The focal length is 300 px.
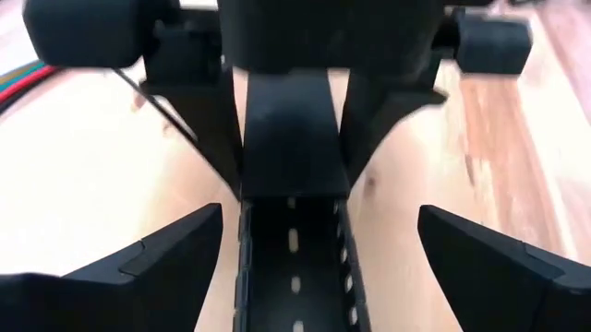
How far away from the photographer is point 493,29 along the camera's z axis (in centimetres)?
10.8

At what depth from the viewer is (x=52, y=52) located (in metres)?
0.08

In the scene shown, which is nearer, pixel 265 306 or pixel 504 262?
pixel 504 262

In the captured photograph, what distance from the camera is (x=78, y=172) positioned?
19.2 centimetres

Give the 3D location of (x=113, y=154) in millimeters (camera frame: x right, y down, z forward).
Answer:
(-126, -10, 202)

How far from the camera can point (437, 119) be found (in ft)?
0.78

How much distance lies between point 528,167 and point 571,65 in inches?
6.67

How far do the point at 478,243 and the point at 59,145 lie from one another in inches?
9.82

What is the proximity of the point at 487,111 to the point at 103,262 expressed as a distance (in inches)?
11.04

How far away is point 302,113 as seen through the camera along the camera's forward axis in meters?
0.17

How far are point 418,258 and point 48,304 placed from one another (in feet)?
0.55

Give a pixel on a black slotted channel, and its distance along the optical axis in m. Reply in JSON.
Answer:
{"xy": [295, 249], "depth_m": 0.141}

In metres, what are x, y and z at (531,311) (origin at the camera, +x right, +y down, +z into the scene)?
(0.050, 0.030, 0.063)

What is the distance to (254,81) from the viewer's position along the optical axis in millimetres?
187

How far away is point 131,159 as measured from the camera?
20.1cm

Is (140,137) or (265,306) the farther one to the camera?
(140,137)

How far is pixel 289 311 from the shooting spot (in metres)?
0.13

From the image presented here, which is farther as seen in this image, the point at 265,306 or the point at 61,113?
the point at 61,113
